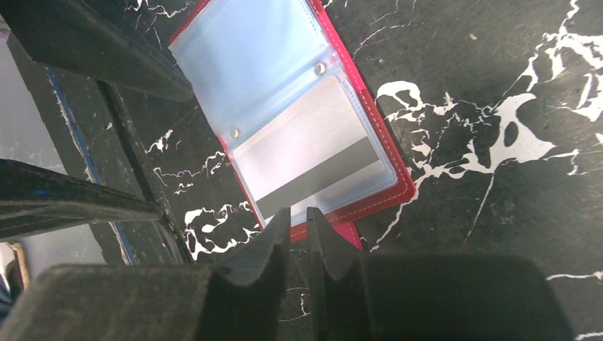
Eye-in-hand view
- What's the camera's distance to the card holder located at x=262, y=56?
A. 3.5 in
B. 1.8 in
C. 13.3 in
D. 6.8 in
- D. 6.8 in
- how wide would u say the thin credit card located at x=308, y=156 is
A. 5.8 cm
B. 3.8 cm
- A. 5.8 cm
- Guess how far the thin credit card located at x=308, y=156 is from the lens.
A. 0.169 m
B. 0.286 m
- A. 0.169 m
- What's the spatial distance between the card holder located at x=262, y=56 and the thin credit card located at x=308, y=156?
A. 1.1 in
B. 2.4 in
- B. 2.4 in
